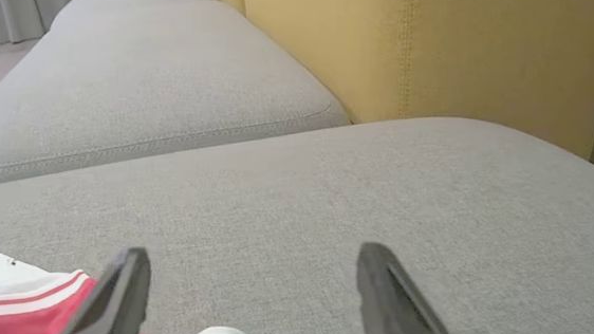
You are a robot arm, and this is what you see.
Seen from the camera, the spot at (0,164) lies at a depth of 23.7 in.
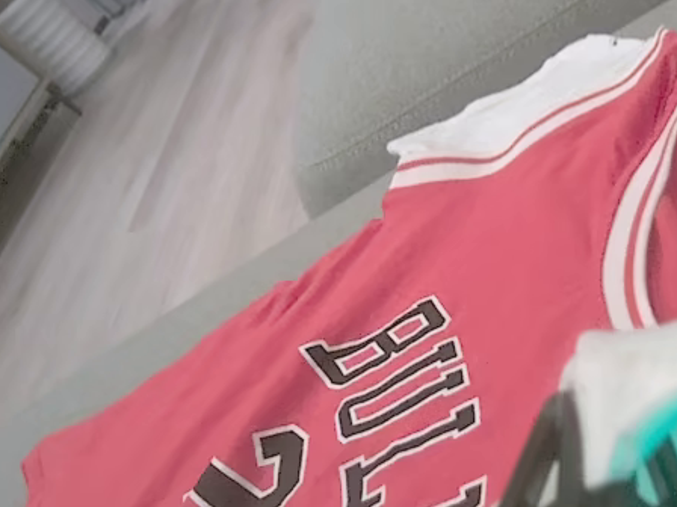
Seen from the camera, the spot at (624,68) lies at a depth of 12.3 in.
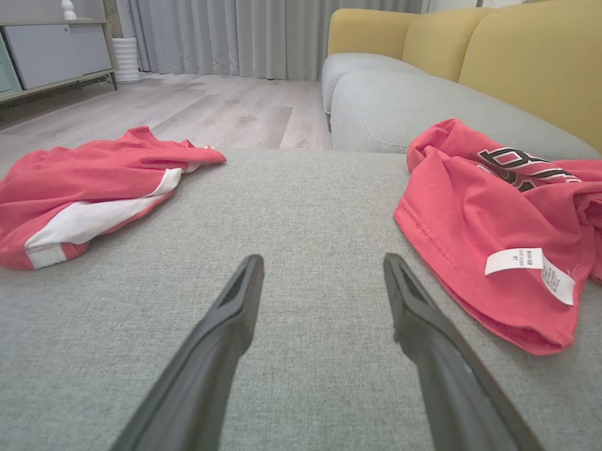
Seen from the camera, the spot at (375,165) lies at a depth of 14.9 in.
